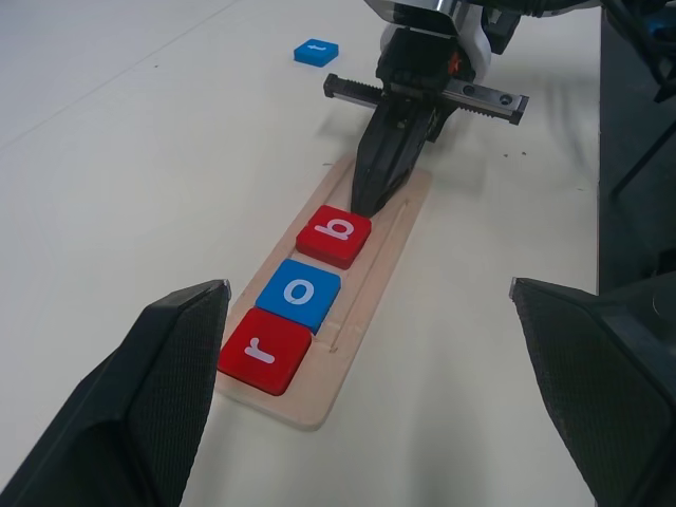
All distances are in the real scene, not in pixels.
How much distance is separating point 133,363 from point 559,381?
0.080m

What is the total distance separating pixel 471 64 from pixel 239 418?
211 mm

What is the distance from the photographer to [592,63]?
357mm

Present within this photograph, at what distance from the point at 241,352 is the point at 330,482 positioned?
0.060 meters

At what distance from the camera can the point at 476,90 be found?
220 mm

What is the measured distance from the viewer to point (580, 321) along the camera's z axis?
3.04 inches

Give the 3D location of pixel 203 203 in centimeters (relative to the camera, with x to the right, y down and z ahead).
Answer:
(-7.9, -3.1, 24.4)

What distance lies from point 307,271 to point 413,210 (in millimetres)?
75

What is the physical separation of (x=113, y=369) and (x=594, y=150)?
310 mm

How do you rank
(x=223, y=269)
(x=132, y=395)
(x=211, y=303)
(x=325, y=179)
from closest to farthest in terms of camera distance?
(x=132, y=395) → (x=211, y=303) → (x=223, y=269) → (x=325, y=179)

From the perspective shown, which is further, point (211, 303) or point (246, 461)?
point (246, 461)

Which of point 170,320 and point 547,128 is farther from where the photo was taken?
point 547,128

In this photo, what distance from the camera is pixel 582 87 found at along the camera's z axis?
1.091 feet

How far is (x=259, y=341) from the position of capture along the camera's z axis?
173 millimetres

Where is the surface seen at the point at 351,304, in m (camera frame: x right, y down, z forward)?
(0.006, 0.022, 0.190)

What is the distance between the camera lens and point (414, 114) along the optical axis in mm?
226

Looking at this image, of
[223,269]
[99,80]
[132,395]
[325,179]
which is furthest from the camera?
[99,80]

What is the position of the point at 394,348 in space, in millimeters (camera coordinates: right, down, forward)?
(25, 40, 181)

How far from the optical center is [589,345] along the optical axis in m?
0.074

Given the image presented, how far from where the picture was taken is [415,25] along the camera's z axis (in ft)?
0.678

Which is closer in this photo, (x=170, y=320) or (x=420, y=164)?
(x=170, y=320)

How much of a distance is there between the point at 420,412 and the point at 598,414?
98 millimetres

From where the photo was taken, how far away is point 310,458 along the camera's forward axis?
152 millimetres
